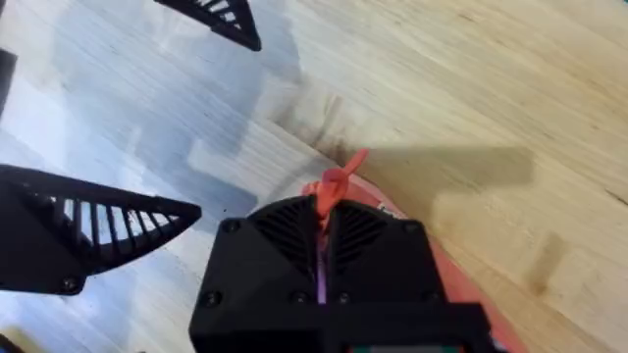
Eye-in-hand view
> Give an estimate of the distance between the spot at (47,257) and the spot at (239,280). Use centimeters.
9 centimeters.
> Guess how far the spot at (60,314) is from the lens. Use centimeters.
31 centimeters.
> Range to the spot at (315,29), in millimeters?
282 millimeters.
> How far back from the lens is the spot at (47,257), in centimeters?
14 centimeters.
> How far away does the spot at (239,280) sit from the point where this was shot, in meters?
0.12 meters.
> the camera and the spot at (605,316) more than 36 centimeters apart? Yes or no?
No.
